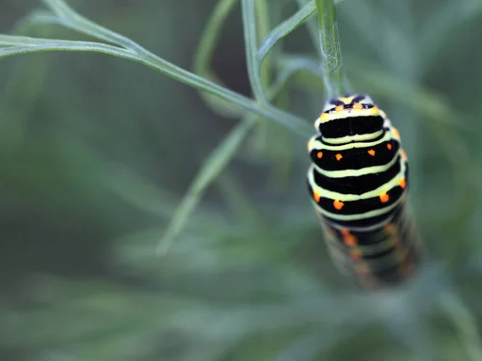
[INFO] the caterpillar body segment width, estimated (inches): 0.3
